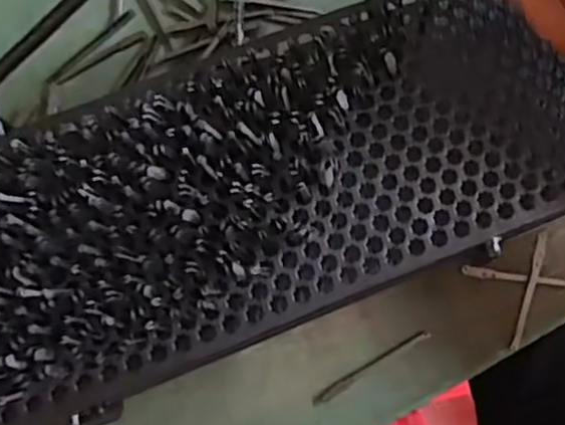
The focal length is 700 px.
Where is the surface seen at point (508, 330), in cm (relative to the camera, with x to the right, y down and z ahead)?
(12.7, 6.6, 38.4)

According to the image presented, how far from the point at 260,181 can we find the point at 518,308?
6.40 inches

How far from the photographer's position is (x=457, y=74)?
34.6 cm

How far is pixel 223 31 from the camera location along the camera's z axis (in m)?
0.430

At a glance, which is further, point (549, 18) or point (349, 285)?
point (349, 285)

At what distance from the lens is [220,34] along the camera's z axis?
42.9cm

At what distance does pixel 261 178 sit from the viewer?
34.8 centimetres

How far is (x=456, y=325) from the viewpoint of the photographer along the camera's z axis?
15.38 inches

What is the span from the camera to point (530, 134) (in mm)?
333

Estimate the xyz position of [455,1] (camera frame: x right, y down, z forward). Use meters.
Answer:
(0.092, -0.113, 0.355)

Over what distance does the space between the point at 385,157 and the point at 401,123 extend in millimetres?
20

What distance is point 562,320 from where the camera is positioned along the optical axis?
383mm

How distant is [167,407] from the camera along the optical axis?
409 mm

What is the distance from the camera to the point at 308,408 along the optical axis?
0.397 meters

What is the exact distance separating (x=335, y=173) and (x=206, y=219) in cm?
6.7

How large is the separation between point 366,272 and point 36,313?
0.496 ft

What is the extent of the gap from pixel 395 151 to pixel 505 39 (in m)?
0.085

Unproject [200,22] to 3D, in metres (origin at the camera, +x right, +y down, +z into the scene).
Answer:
(-0.050, -0.119, 0.438)

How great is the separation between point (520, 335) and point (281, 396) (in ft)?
0.448
